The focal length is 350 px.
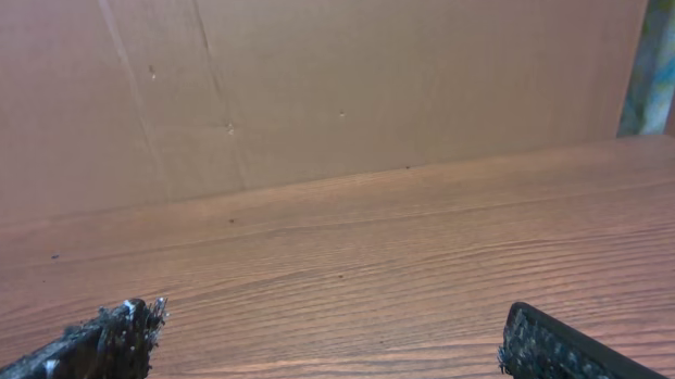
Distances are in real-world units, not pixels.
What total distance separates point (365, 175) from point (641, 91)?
478 millimetres

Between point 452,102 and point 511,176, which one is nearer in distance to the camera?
point 511,176

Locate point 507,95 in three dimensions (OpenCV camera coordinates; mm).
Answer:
(281, -157, 583)

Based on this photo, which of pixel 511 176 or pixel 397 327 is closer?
pixel 397 327

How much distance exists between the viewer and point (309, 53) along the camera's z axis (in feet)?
1.814

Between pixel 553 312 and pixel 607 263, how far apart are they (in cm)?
9.6

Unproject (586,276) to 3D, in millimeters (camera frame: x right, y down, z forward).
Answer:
(240, 84, 338)

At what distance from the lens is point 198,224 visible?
55.4cm

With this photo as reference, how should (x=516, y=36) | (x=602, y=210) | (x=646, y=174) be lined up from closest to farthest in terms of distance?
(x=602, y=210)
(x=646, y=174)
(x=516, y=36)

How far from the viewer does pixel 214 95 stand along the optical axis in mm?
577

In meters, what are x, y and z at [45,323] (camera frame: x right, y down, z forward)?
(-0.330, 0.151, 0.392)

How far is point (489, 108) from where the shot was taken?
592mm

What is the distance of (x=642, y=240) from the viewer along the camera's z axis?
1.220ft

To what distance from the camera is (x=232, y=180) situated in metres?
0.642

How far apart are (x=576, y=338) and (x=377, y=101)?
543 millimetres

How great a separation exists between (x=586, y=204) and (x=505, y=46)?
271 mm

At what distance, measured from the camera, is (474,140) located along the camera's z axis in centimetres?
61.6

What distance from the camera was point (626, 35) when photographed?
545mm

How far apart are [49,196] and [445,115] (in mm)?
733

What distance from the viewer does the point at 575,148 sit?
60.4cm

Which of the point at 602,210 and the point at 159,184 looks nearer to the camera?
the point at 602,210

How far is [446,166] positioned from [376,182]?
5.00 inches

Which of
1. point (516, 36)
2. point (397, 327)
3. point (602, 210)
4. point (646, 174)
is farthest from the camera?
point (516, 36)
